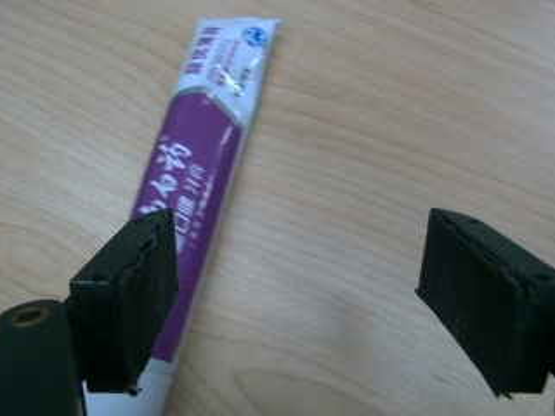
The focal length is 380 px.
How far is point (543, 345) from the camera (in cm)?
6.6
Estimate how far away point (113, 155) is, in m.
0.174
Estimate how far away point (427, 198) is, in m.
0.168
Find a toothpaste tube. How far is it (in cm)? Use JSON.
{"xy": [191, 169], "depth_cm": 14.8}
